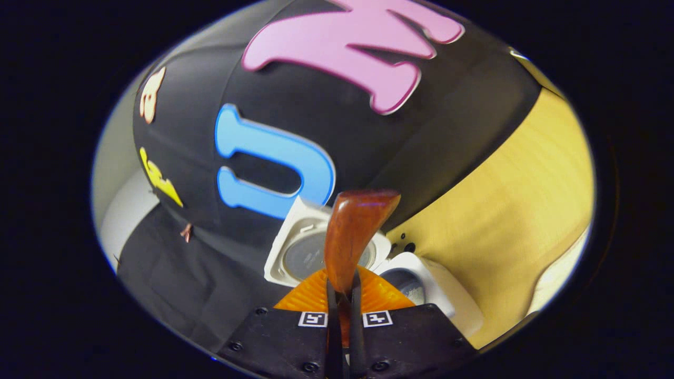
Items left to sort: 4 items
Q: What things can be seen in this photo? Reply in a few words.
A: Colourful letters, white devices, a reddish-brown wooden-looking object, gripper
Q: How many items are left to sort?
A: 4 items
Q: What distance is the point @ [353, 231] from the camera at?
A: 8.5 centimeters
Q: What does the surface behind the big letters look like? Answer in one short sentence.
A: The letters are on a plain black surface.
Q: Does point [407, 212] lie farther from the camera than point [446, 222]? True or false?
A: true
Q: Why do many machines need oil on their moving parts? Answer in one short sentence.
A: Oil reduces friction and wear between the parts.
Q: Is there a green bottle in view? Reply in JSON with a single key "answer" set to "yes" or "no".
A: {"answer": "no"}
